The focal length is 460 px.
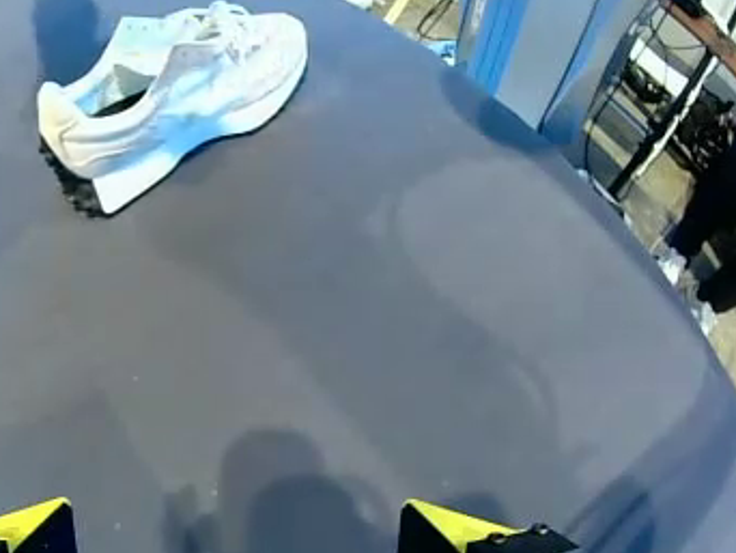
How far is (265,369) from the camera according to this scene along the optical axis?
1.003ft

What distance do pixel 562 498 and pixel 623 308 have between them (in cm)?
18.5

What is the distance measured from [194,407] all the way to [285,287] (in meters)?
0.112

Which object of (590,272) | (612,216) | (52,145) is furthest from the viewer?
(612,216)

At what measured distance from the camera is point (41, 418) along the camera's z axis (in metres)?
0.256

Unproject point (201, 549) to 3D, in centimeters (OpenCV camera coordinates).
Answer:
(-9.9, 17.6, 24.0)

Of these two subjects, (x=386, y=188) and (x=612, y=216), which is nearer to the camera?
(x=386, y=188)

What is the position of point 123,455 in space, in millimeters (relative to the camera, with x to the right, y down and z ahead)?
(-162, 121, 258)

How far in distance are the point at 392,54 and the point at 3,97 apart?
0.489m

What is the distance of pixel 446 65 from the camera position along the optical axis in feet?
1.666

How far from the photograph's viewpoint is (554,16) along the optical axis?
25.04 inches

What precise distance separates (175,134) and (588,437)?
420 millimetres

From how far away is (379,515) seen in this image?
0.273 meters

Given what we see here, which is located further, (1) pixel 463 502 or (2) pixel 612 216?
(2) pixel 612 216

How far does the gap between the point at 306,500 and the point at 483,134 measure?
0.383 metres

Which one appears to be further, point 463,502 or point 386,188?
point 386,188

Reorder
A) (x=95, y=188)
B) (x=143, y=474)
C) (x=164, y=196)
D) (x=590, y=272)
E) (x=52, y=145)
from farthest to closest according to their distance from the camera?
(x=590, y=272), (x=164, y=196), (x=95, y=188), (x=52, y=145), (x=143, y=474)

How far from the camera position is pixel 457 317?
0.350m

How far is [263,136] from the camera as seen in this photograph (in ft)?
1.339

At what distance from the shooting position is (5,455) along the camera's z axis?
9.27 inches

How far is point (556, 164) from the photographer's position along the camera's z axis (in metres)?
0.457

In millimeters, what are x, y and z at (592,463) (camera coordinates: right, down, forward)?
(191, 137, 314)

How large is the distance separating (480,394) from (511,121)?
0.308m
